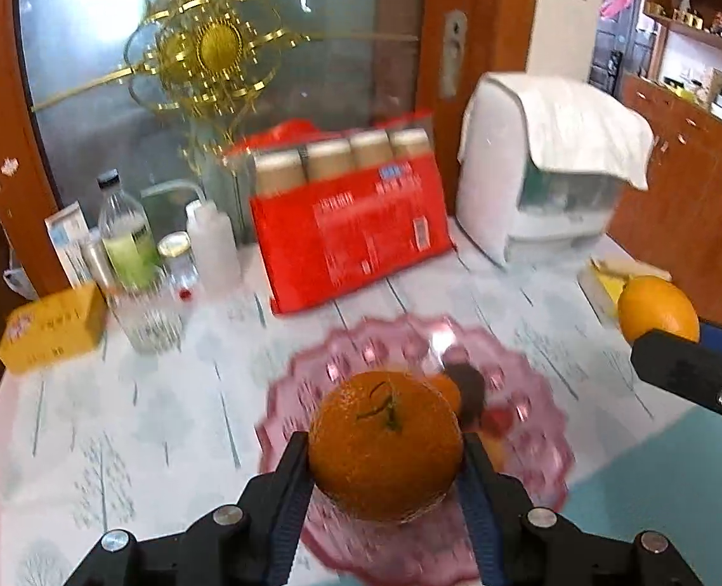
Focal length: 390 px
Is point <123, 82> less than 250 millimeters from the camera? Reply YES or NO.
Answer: NO
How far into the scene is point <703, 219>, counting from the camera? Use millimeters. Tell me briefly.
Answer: Point <703, 219> has a depth from the camera of 1351 millimeters.
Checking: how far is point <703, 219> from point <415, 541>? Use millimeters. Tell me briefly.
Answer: Between point <703, 219> and point <415, 541>, the distance is 2056 millimeters.
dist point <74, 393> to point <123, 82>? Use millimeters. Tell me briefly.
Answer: Measured in 3D, the distance from point <74, 393> to point <123, 82> is 440 millimeters.
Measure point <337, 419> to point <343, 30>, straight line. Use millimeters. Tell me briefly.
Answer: Straight-line distance, point <337, 419> to point <343, 30>: 589 millimeters.
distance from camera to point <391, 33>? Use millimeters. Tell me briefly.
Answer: The distance from the camera to point <391, 33> is 514 millimeters.
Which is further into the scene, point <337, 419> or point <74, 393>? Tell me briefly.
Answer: Of point <337, 419> and point <74, 393>, the more distant from the viewpoint is point <74, 393>.
